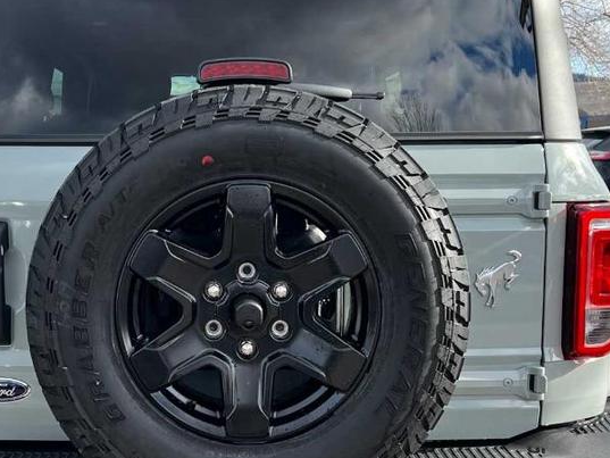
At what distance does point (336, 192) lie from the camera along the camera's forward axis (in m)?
1.80

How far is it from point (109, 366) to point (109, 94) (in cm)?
73

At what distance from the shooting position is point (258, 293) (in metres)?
1.82

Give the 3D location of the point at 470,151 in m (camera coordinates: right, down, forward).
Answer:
(0.41, -0.19, 2.13)

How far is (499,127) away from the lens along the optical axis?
2186mm

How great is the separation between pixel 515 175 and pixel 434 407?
642 millimetres

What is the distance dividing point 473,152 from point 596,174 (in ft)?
1.15

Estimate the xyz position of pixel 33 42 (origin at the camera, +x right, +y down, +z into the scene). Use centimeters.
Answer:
(-71, -49, 212)

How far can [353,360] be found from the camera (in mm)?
1836

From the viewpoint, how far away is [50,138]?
2.04m

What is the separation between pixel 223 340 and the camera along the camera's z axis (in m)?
1.83

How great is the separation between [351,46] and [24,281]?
1034mm

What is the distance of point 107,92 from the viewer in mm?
2100

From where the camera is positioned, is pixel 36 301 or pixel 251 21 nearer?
pixel 36 301

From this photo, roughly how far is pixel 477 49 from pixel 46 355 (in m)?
1.34

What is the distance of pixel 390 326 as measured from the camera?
5.97ft

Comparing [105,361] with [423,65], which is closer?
[105,361]

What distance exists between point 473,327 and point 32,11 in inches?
55.3

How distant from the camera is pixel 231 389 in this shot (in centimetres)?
182

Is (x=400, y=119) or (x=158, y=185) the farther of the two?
(x=400, y=119)

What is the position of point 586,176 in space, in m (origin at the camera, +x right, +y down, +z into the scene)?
(0.71, -0.13, 2.18)
